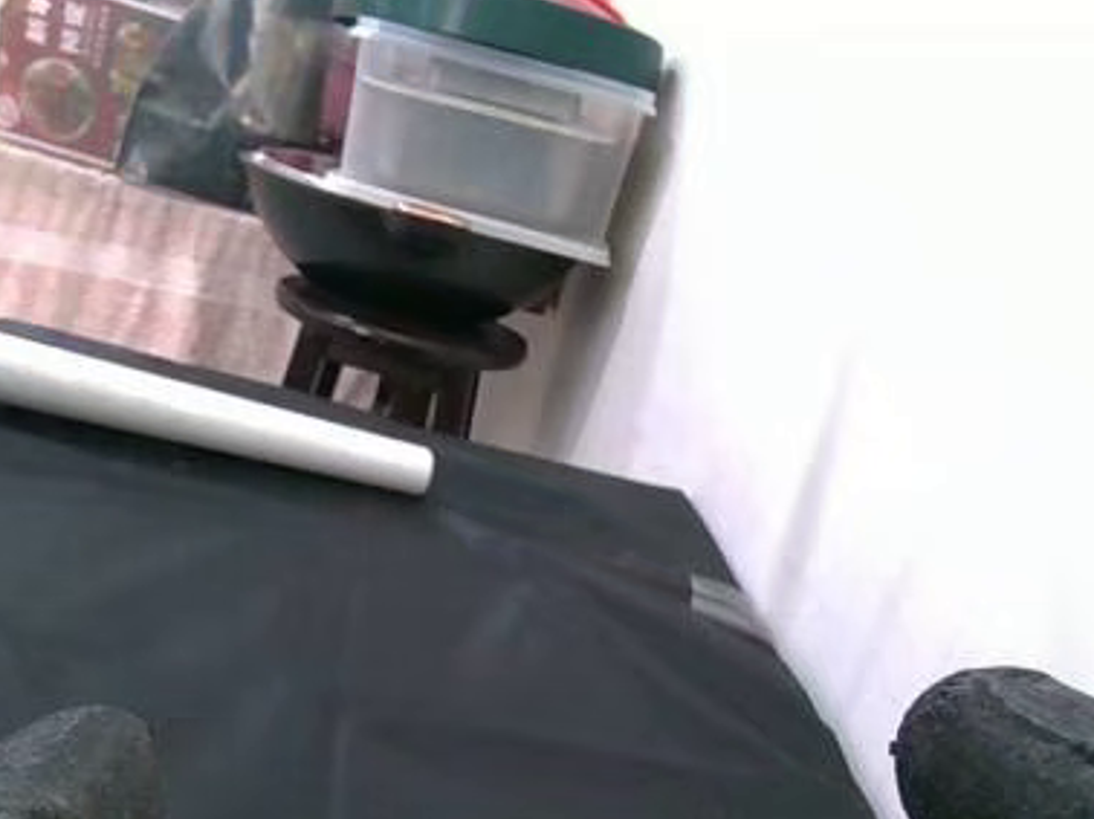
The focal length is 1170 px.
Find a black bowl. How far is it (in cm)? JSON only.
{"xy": [400, 256], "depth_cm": 112.8}
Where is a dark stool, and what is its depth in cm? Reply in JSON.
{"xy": [426, 363], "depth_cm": 120.0}
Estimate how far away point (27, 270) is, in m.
1.415
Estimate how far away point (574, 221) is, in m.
1.113
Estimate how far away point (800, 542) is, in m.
0.606
